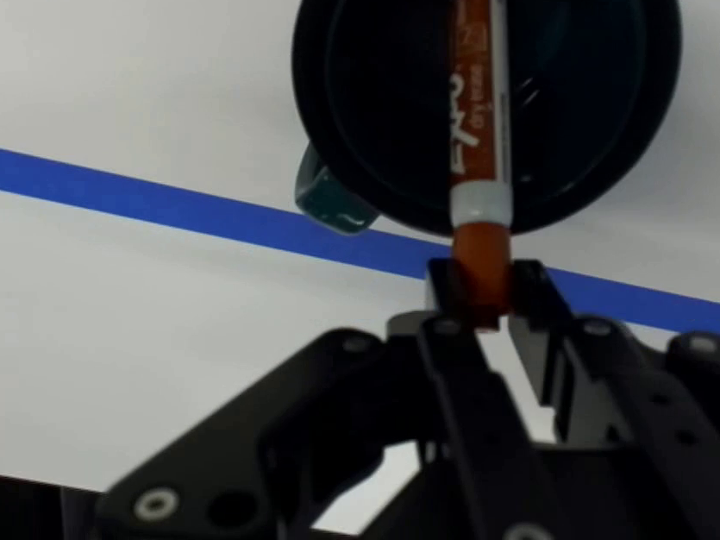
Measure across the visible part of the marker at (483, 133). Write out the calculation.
Real size ≈ 1.6 cm
Edges: (451, 134), (509, 133)
Size in pixels = sqrt((509 - 451)^2 + (134 - 133)^2) = 58 px
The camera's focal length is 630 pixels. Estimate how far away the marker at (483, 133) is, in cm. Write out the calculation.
Distance = focal length * real size / size in pixels = 630 * 1.6 / 58 = 17.4 cm
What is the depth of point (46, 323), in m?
0.351
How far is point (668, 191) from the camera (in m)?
0.289
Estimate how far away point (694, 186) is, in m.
0.287
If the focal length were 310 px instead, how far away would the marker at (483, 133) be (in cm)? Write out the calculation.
Distance = focal length * real size / size in pixels = 310 * 1.6 / 58 = 8.6 cm
